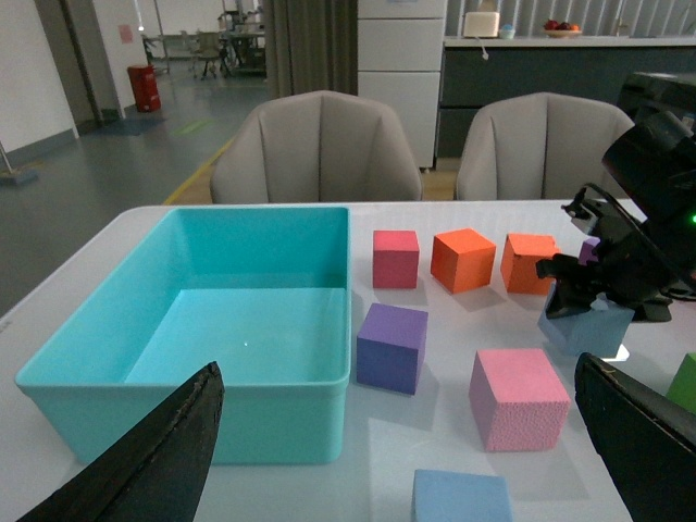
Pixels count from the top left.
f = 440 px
Between point (161,280) and point (436,207), the one that comes first in depth is point (161,280).
The segment joining point (436,207) and point (161,280) has a length of 52 centimetres.
The depth of point (168,262) is 55 centimetres.
In camera coordinates, point (288,190) has a depth of 103 centimetres.
In this image, the depth of point (314,278) is roughly 60 centimetres.
From the viewpoint of this photo, point (362,275) is 61 centimetres away.
Point (296,101) lies at roughly 100 centimetres from the camera.
